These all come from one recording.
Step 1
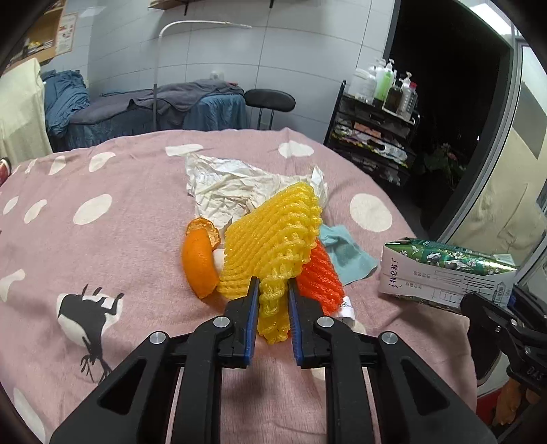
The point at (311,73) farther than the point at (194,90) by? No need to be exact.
10 in
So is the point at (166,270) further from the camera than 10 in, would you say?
No
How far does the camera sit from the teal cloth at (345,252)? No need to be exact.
9 in
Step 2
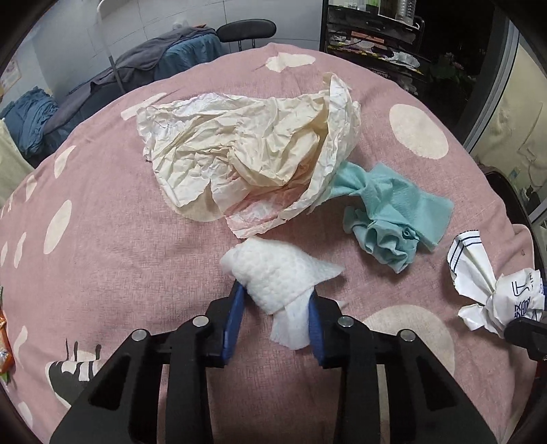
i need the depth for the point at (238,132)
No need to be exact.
5 in
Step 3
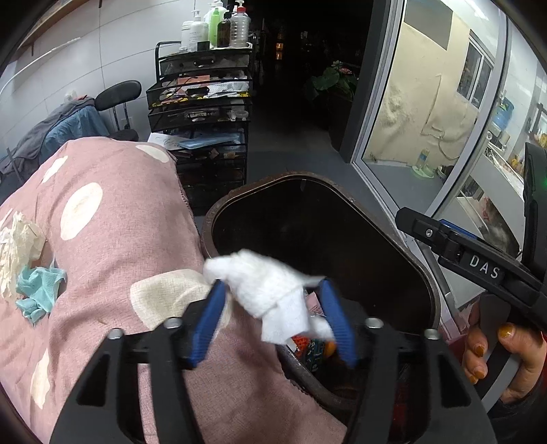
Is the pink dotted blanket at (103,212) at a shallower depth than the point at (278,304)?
No
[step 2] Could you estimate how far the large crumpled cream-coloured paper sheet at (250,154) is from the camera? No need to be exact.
5 in
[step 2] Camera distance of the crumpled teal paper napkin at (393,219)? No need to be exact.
4 in
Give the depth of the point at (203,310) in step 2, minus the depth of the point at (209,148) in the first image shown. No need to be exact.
-9 in
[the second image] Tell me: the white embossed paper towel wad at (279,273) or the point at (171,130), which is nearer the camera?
The white embossed paper towel wad at (279,273)
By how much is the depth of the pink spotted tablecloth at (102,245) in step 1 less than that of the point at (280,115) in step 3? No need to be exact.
81 in
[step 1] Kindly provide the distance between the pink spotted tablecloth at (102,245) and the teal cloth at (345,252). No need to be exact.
11 in
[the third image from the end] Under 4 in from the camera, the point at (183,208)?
No
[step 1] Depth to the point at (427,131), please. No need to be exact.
79 in
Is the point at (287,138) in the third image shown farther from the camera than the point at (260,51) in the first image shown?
Yes
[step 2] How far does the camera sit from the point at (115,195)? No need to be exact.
5 in
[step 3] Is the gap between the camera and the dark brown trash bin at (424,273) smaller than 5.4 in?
No
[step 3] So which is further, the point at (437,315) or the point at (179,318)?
The point at (437,315)
